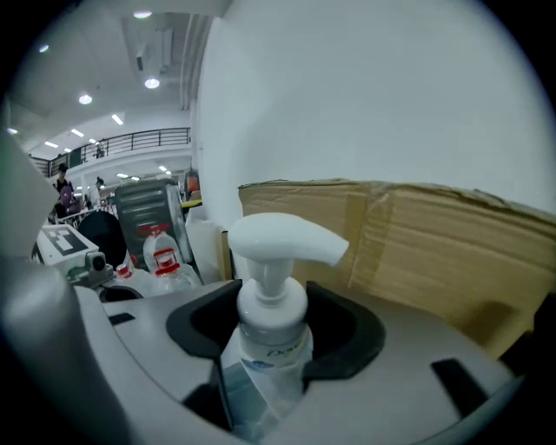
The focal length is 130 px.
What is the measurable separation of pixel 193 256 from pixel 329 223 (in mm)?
1395

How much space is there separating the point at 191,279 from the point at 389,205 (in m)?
0.74

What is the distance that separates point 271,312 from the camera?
7.1 cm

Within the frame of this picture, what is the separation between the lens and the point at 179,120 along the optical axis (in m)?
3.97

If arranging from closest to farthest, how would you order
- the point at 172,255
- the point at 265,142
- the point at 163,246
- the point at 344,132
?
the point at 344,132, the point at 265,142, the point at 172,255, the point at 163,246

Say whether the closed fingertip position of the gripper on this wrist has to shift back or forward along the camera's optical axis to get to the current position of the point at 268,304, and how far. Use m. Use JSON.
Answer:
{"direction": "back", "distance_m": 0.034}

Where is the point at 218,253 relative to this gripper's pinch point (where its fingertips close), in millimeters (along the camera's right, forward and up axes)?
(-380, 710, -173)

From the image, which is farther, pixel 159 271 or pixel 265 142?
pixel 159 271

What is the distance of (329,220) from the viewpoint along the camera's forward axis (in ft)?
0.42

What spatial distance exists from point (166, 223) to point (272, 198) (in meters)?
1.14

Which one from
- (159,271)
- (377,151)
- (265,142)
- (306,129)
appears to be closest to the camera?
(377,151)

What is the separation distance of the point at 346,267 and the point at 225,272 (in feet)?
2.57

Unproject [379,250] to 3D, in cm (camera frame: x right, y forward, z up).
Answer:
(8.3, 9.0, -2.6)

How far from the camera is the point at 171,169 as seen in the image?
4.45 meters

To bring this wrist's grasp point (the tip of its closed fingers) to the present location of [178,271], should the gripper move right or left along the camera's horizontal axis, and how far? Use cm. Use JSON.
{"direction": "left", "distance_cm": 45.0}

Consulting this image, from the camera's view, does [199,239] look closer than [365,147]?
No

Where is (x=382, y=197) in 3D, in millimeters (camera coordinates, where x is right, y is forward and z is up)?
(80, 83, 16)

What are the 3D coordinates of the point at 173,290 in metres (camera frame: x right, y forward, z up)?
(-0.472, 0.464, -0.326)

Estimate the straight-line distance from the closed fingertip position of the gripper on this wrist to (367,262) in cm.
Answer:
8.8

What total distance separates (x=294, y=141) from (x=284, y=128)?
38 millimetres

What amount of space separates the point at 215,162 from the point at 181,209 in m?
0.91

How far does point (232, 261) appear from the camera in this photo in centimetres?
75.1

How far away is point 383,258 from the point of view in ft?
0.28

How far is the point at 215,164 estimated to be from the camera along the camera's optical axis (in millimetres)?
691

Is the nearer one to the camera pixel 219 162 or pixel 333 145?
pixel 333 145

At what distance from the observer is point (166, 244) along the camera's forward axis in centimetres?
73.4

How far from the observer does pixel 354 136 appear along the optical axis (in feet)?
0.36
